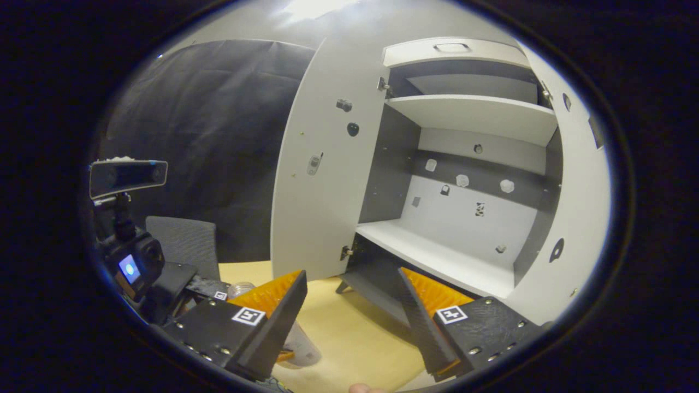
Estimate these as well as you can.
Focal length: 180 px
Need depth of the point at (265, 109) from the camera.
0.598 m

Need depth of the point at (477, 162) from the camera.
0.452 m

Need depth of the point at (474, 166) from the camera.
0.459 m

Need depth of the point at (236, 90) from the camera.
0.490 m

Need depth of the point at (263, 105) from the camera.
0.587 m

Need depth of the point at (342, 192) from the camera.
0.438 m

